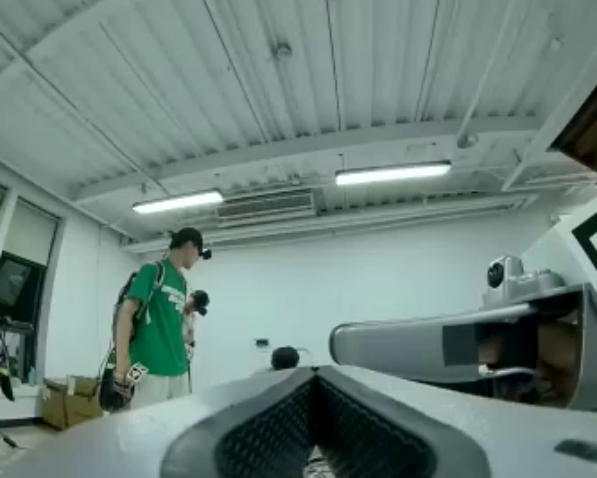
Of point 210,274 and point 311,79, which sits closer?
point 311,79

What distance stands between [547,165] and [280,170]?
3.59m

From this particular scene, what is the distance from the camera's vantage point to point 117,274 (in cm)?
388.1

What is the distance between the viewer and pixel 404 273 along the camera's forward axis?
140.70 inches

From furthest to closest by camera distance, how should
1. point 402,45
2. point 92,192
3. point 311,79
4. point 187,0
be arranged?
1. point 92,192
2. point 311,79
3. point 402,45
4. point 187,0

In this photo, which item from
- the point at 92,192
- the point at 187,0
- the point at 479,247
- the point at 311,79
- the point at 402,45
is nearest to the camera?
the point at 187,0

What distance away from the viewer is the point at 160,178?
274.5 cm

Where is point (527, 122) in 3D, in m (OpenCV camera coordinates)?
(2.392, -1.219, 2.164)

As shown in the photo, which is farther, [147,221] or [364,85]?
[147,221]

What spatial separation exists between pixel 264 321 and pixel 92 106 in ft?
10.48

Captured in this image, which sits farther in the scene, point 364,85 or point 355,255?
point 355,255

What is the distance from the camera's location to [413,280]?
3.52m

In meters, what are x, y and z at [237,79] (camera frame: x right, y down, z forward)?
(-0.486, -1.252, 1.920)

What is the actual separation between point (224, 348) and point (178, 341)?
229.0cm

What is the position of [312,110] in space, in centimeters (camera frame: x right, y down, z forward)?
(12.3, -115.6, 227.5)

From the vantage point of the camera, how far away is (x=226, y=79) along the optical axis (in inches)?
75.17

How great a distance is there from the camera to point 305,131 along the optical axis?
8.298 ft

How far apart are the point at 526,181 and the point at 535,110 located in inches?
49.56

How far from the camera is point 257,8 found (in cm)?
139.5

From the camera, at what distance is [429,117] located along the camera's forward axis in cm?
234.6

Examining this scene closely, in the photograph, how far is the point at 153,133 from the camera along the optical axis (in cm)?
236.5

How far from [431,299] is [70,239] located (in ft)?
16.34

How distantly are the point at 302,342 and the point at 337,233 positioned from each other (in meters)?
1.62
